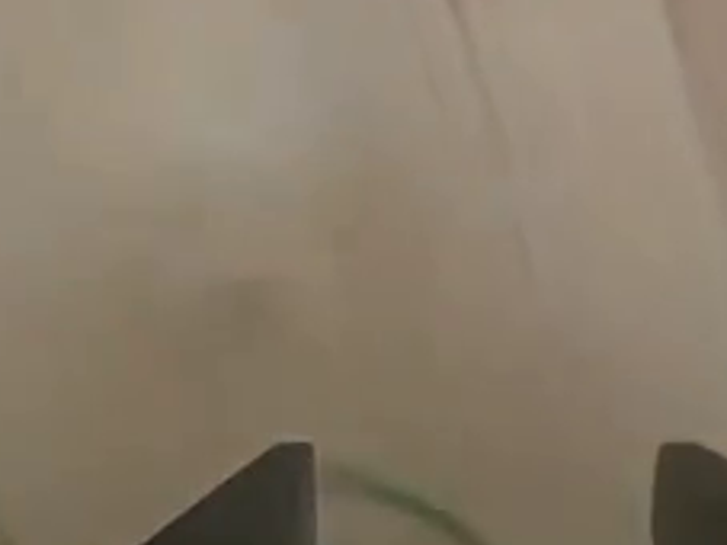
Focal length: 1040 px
> Is the camera more than 2 in away from the point at (17, 184)? Yes or no?
yes
> Give me the direct distance from the point at (305, 100) to the point at (299, 165).
0.3 in
> What distance is the point at (299, 165) from the camera at?
4.9 in
